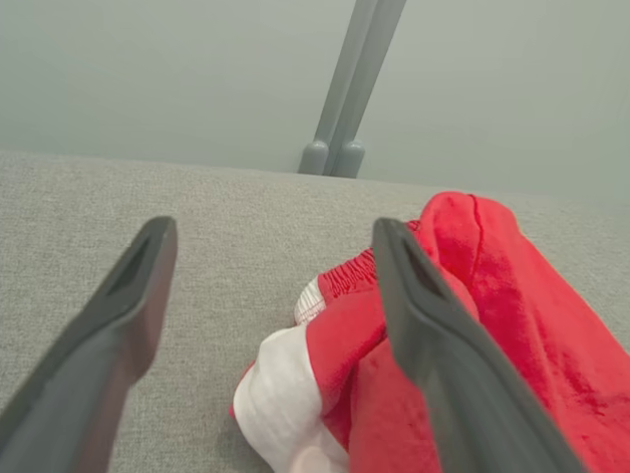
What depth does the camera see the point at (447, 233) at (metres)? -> 0.235 metres
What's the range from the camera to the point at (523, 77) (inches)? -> 30.5 inches
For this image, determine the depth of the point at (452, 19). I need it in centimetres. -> 68.1 centimetres
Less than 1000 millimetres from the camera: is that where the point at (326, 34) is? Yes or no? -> yes
